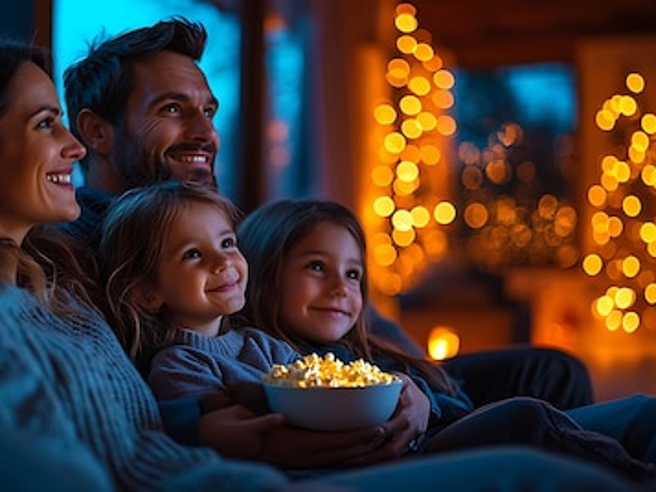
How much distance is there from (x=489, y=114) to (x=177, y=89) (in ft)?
23.2

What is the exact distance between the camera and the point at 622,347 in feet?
22.2

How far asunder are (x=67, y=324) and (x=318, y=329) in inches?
22.4

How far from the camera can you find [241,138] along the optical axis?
15.8 feet

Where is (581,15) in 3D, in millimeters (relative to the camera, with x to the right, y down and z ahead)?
(1746, -1591, 7288)

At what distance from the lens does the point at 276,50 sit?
551 centimetres

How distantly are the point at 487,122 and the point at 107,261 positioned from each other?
7530 millimetres

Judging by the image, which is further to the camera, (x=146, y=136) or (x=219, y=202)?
(x=146, y=136)

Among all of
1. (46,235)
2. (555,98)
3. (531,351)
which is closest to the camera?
(46,235)

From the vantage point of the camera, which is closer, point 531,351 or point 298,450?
point 298,450

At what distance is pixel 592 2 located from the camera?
6924mm

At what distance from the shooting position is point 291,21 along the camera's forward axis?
222 inches

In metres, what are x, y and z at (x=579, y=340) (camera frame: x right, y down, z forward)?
(1.63, 0.61, 6.85)

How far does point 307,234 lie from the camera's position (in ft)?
6.30

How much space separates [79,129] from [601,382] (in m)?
3.37

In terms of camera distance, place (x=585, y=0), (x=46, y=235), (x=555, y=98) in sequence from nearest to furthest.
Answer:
(x=46, y=235) < (x=585, y=0) < (x=555, y=98)

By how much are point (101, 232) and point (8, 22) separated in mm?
1296

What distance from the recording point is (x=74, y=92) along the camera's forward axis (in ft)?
7.67

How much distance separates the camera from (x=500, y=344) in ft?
14.7

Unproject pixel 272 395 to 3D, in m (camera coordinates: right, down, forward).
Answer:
(-0.07, 0.20, 1.40)

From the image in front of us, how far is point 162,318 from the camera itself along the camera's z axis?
1729mm

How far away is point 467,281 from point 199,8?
1744 millimetres

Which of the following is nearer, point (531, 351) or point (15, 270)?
point (15, 270)
